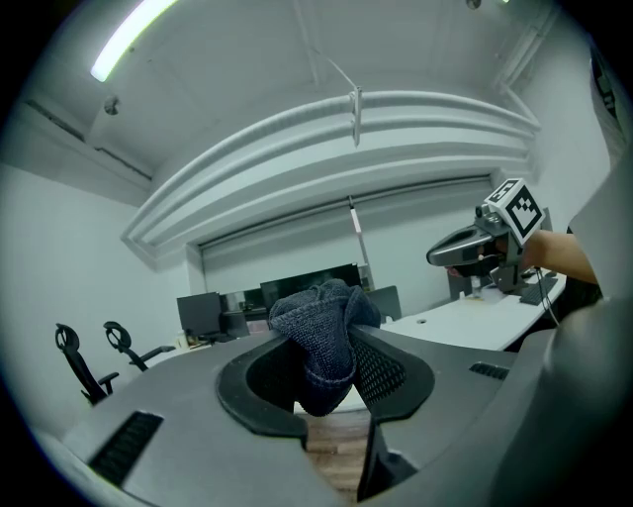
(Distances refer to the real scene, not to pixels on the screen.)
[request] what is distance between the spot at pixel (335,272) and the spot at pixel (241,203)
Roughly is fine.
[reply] 1.1 m
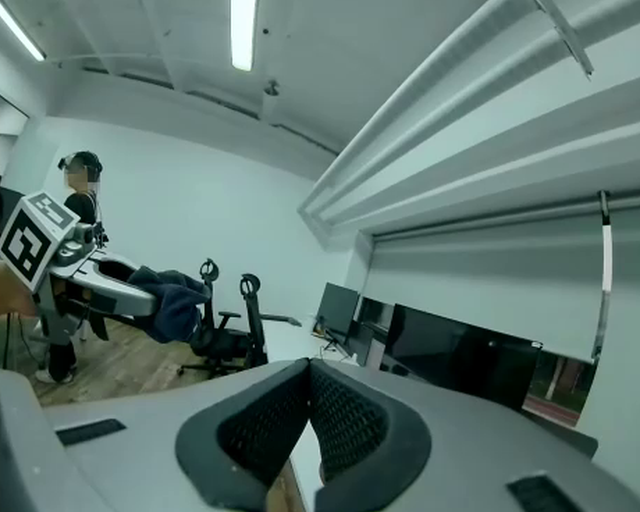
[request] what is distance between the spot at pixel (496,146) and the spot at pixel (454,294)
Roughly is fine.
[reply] 0.8 m
